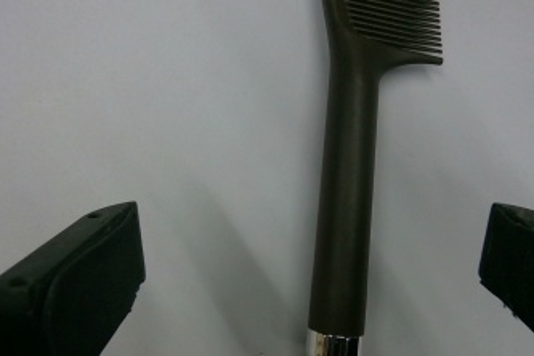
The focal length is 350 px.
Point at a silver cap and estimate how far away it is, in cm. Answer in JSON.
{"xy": [332, 347], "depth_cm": 11.0}
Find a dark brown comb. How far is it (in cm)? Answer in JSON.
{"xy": [347, 199], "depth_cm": 11.8}
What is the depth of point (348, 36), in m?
0.126
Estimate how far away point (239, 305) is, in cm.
12.7
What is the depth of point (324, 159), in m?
0.124
